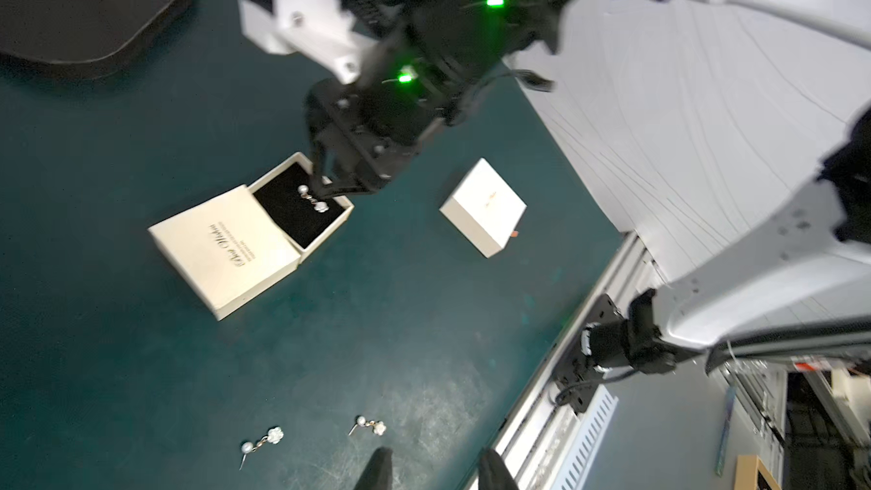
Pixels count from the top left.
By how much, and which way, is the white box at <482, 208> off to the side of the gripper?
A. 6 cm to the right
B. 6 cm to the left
A

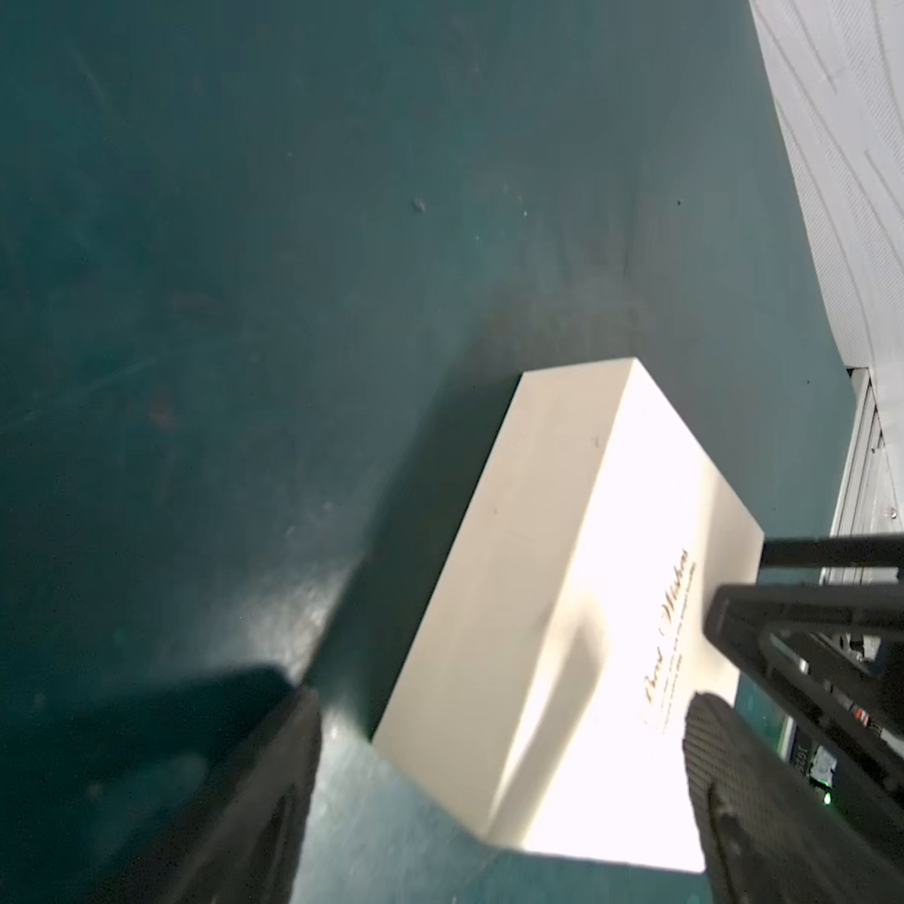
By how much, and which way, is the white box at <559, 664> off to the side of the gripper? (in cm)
1 cm to the right

